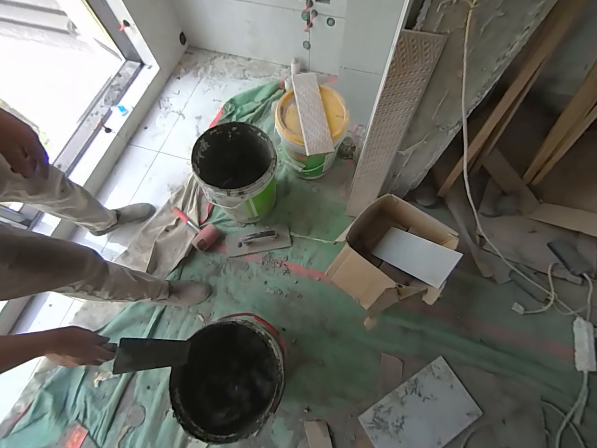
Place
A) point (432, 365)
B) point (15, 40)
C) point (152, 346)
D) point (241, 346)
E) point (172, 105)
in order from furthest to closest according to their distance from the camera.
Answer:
point (15, 40)
point (172, 105)
point (432, 365)
point (241, 346)
point (152, 346)

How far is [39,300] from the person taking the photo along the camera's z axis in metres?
1.267

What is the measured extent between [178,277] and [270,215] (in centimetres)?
49.7

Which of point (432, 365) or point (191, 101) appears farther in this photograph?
point (191, 101)

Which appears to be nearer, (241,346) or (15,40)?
(241,346)

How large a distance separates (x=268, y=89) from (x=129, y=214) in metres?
0.990

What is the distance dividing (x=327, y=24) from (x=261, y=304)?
4.591 ft

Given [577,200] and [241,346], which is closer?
[241,346]

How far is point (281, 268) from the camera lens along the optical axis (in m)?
1.239

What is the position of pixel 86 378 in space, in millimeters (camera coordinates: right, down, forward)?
(-869, 635, 1135)

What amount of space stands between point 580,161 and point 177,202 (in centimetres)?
191.8

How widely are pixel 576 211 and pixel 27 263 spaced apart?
1823mm

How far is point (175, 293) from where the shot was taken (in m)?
1.155

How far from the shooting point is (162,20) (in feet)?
5.359

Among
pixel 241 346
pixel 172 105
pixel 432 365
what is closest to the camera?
pixel 241 346

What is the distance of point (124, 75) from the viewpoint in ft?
5.177

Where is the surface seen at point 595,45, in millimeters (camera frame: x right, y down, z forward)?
(1197, -718, 1117)

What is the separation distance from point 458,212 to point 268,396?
107.9 cm

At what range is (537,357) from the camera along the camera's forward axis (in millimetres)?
1090

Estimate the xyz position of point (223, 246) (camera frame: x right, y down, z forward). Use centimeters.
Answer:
(-34.9, 10.5, 129.6)

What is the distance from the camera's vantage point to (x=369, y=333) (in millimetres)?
1116

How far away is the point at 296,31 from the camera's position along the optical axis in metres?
1.485

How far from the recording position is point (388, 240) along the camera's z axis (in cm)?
122.7
